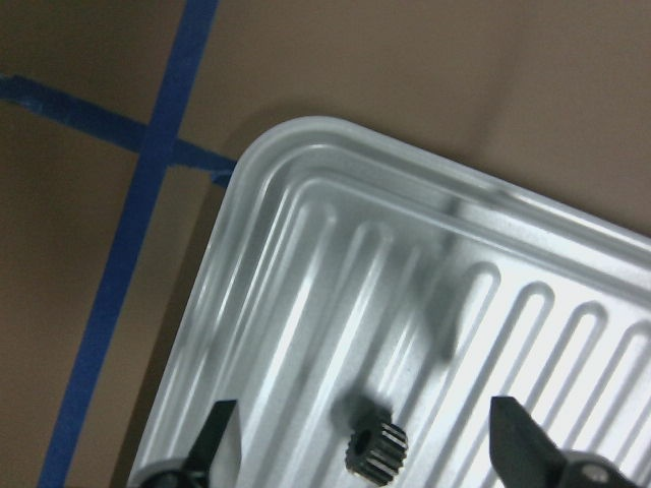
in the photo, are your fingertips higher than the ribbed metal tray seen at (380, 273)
No.
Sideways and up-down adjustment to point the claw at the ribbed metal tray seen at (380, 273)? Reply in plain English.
Slide 0.7 centimetres to the right and 4.6 centimetres up.
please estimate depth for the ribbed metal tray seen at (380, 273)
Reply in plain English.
Its depth is about 16.4 centimetres.
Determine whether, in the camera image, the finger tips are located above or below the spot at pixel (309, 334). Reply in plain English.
The finger tips appear below the spot at pixel (309, 334) in the camera image.
